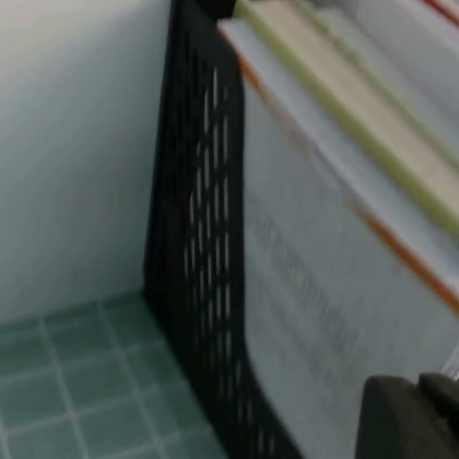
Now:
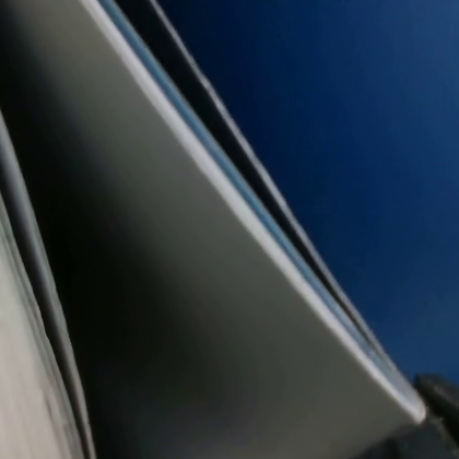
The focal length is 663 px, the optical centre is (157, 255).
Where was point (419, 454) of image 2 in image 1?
on the gripper
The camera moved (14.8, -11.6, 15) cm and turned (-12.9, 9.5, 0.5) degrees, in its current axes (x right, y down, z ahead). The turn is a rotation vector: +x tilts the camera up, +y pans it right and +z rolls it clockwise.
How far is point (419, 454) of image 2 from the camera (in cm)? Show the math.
Match in image 1: it moves with the camera, so can't triangulate
Estimated depth ≈ 8.8 cm
